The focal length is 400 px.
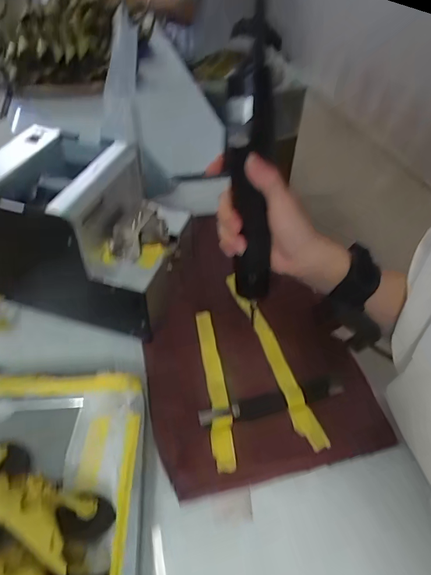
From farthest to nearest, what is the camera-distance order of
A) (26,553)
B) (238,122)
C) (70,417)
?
(70,417) → (238,122) → (26,553)

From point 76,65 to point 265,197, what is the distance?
67.9cm

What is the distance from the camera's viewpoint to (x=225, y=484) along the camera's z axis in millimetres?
313

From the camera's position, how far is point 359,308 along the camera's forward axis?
1.275 ft

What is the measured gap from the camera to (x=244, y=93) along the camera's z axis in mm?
310

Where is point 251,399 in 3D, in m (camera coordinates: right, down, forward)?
(0.033, 0.101, 0.356)

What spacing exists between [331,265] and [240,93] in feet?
0.560

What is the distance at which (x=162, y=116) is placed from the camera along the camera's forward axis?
1.166 metres

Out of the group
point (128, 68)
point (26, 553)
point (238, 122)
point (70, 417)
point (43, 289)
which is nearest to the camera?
point (26, 553)

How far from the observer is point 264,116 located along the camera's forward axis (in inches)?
12.79

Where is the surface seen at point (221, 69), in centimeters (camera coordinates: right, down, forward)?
(1.9, -75.0, 136.6)

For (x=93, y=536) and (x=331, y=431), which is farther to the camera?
(x=331, y=431)

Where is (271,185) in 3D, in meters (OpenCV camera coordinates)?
(0.047, -0.084, 0.330)

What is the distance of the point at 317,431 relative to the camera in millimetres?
338

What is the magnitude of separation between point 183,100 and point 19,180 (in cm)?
99.1

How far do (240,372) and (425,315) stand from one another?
17.2 cm

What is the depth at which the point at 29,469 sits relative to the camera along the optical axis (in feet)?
1.055

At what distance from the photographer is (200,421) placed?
336 mm

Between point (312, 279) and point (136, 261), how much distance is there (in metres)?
0.169

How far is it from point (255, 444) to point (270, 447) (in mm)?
12

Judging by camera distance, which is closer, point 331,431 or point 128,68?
point 331,431

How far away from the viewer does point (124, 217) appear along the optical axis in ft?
1.285

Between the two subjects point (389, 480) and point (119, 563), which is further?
point (389, 480)
